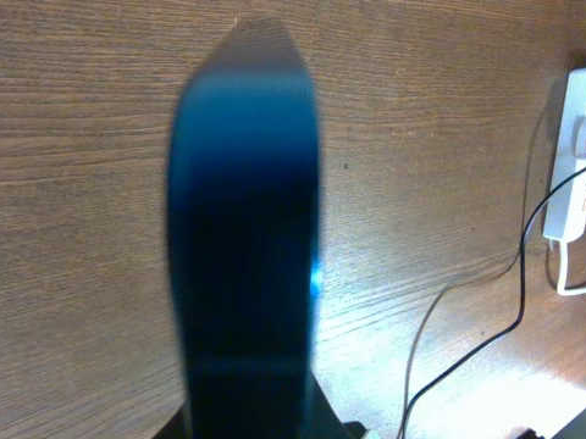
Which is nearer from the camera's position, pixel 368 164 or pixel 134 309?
pixel 134 309

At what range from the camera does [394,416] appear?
430 mm

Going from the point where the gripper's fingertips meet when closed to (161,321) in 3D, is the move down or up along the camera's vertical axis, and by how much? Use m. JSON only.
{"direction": "down", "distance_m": 0.033}

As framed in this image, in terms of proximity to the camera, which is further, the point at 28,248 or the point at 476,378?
the point at 476,378

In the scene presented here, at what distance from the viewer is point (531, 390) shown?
2.031 ft

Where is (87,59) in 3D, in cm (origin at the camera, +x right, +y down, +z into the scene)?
(-10.9, -8.5, 20.3)

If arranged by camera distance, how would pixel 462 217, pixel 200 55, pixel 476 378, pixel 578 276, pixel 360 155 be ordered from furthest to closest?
pixel 578 276
pixel 476 378
pixel 462 217
pixel 360 155
pixel 200 55

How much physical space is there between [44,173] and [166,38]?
102mm

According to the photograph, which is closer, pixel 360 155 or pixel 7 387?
pixel 7 387

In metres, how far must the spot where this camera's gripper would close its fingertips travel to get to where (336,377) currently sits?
0.294

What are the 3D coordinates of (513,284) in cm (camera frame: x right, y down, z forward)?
(27.9, 8.3, 51.5)

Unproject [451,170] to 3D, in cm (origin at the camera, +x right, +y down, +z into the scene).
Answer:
(15.3, -4.8, 39.5)

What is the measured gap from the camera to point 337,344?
355mm

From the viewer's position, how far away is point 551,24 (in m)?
0.438

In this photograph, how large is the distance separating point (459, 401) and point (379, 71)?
1.360ft

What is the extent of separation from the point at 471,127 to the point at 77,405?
405mm

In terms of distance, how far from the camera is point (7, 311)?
206 millimetres

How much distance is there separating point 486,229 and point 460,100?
15.4 centimetres

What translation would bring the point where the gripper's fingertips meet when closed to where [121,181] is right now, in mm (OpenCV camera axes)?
(-94, -56, 130)

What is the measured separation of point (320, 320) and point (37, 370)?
0.208 meters

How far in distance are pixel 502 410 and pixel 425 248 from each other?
0.346m

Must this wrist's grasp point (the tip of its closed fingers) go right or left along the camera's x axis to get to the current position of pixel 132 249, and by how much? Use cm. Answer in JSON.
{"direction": "left", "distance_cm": 9.2}

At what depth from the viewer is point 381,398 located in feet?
1.346

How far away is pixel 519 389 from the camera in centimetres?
59.3

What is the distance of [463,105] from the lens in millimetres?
385

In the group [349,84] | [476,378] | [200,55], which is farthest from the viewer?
[476,378]

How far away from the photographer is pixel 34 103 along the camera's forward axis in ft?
0.636
